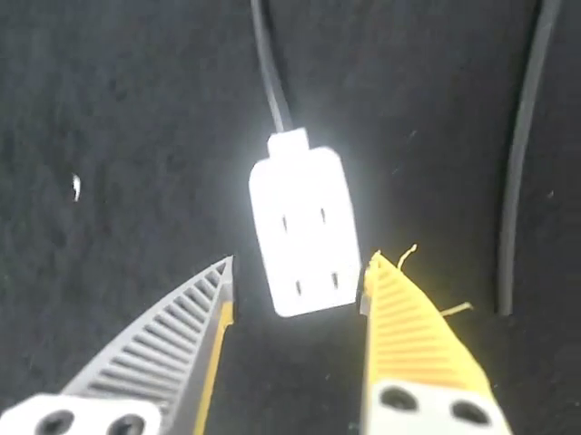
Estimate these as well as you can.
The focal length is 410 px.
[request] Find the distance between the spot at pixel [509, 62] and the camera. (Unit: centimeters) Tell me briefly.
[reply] About 12.6 cm.
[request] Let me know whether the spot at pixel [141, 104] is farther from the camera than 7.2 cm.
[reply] yes
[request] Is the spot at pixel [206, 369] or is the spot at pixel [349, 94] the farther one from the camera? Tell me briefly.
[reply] The spot at pixel [349, 94] is deeper.
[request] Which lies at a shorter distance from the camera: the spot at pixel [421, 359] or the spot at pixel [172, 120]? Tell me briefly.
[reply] The spot at pixel [421, 359] sits closer.
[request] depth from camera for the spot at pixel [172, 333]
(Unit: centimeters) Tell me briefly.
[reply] Approximately 9.4 cm.
